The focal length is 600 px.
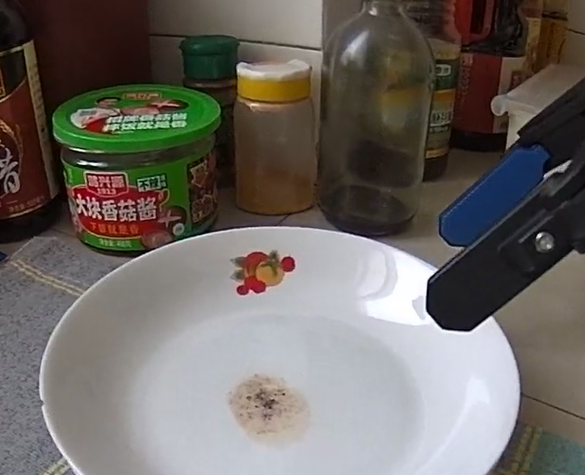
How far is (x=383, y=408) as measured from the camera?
0.24m

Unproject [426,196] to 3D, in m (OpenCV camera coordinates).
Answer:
(0.100, -0.033, 0.445)

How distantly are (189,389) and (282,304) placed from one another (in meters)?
0.07

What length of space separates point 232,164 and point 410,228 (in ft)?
0.44

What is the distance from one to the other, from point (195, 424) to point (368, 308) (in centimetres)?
10.3

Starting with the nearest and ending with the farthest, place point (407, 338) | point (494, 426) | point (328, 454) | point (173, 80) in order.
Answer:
point (494, 426) → point (328, 454) → point (407, 338) → point (173, 80)

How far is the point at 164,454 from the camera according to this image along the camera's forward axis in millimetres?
211

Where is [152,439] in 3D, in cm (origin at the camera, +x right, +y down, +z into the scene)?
(-5.4, 7.6, 21.7)

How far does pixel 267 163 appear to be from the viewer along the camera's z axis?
395mm

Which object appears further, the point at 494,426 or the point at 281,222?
the point at 281,222

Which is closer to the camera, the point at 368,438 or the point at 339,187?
the point at 368,438

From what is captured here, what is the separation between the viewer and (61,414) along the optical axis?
19.3 centimetres

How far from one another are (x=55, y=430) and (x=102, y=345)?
64 mm

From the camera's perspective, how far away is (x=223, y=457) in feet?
0.70

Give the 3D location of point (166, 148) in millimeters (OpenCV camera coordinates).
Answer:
(-70, -52, 334)

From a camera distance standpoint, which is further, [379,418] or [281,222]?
[281,222]

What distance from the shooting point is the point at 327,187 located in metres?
0.39

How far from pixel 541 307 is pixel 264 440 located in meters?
0.19

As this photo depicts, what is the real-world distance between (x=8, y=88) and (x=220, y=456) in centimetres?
25.9

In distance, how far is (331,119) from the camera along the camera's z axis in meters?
0.36

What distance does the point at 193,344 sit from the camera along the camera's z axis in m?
0.27

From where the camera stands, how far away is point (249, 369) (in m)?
0.26

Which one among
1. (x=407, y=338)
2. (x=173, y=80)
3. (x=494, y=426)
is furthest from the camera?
(x=173, y=80)
